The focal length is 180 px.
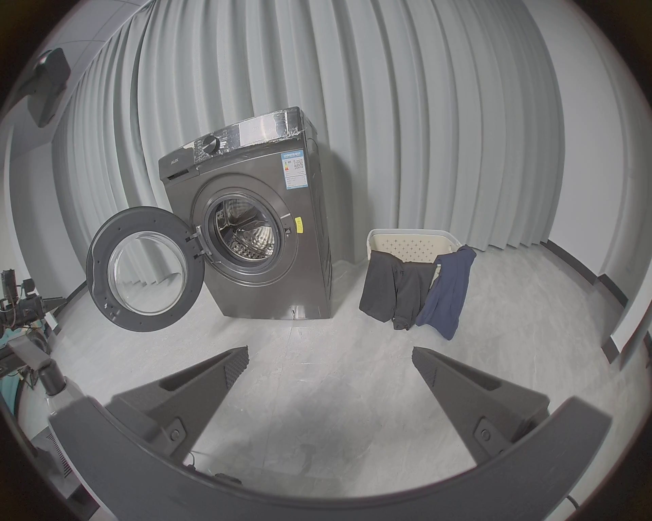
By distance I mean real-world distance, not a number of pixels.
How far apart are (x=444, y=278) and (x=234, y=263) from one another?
816mm

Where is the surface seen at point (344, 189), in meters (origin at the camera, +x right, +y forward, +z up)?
(0.104, 0.964, 0.405)

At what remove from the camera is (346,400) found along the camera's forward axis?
1.623 ft

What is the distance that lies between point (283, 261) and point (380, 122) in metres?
0.879

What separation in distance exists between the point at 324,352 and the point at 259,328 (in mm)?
352

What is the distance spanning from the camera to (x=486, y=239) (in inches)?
41.66

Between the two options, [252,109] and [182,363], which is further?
[252,109]

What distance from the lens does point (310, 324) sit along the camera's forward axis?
31.87 inches

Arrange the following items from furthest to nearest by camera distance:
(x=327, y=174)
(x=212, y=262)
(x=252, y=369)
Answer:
(x=327, y=174) → (x=212, y=262) → (x=252, y=369)

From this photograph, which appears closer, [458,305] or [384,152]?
[458,305]

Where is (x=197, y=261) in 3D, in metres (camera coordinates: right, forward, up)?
(-0.519, 0.616, -0.005)

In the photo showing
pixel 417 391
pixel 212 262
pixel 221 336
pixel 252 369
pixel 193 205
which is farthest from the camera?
pixel 221 336

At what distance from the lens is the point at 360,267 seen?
1171 millimetres

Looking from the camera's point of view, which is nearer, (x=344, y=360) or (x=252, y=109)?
(x=344, y=360)

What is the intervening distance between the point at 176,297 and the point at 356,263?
100.5 cm

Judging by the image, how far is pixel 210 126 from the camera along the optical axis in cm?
75.7

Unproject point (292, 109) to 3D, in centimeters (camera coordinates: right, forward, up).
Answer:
(-9.3, 39.5, 42.3)

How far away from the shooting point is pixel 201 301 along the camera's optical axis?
1.021 meters

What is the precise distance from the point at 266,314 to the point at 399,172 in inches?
42.05

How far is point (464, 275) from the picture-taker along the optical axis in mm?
525

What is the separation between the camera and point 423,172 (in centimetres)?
86.7

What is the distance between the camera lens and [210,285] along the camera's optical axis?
29.84 inches

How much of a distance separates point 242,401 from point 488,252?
184.0 centimetres
